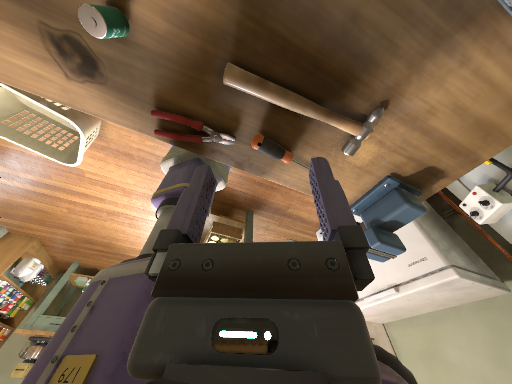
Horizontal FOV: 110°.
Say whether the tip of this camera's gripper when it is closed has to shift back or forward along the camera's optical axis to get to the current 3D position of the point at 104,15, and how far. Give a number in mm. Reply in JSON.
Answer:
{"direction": "forward", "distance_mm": 103}

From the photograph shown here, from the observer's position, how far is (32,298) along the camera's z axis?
251.2 centimetres

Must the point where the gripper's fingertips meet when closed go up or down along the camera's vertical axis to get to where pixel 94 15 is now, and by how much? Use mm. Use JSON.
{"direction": "up", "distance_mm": 208}

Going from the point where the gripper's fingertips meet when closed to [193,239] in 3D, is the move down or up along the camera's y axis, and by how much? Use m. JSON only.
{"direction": "down", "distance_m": 0.041}

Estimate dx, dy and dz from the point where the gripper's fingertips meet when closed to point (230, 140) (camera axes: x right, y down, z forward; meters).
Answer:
(-0.058, -0.096, 0.263)

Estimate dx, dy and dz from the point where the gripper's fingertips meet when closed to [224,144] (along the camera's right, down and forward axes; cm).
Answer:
(-7.5, -9.3, 28.4)

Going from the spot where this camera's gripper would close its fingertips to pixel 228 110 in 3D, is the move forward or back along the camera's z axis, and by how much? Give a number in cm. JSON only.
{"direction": "forward", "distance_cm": 23.2}

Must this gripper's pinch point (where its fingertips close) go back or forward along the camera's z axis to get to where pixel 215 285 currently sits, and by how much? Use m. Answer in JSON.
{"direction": "back", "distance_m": 0.068}

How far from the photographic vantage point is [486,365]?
3.698 feet

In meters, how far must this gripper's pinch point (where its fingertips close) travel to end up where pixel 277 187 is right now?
1.532

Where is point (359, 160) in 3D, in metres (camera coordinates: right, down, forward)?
(0.251, -0.076, 0.438)

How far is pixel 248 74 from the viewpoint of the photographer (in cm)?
30.3

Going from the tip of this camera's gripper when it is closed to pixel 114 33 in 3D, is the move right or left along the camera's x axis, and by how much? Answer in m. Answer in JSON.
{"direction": "left", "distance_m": 0.202}

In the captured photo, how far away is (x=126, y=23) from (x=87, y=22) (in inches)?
2.18

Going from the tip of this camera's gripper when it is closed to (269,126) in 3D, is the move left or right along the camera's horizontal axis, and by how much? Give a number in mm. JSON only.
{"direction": "right", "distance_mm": 26}

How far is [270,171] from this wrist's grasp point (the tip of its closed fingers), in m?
0.338

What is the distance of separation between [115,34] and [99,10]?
0.096ft

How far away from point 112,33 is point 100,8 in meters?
0.024

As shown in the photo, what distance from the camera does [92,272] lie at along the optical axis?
296.4 centimetres

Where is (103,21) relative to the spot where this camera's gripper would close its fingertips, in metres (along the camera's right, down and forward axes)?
(-0.199, -0.204, 0.103)
